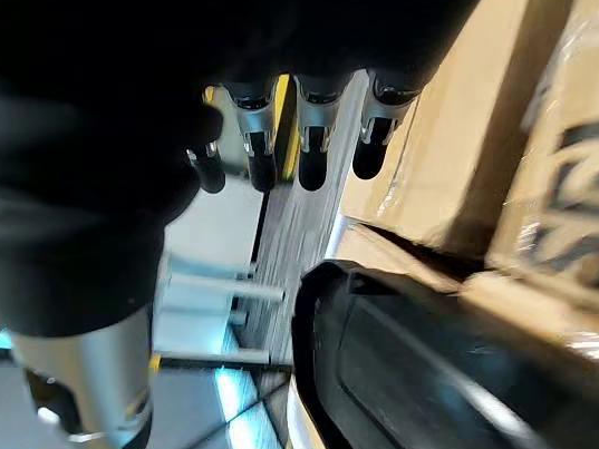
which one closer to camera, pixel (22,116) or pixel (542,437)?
pixel (22,116)
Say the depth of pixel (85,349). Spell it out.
eight centimetres
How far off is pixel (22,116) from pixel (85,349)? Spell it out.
six centimetres
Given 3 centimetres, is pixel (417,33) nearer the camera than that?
no
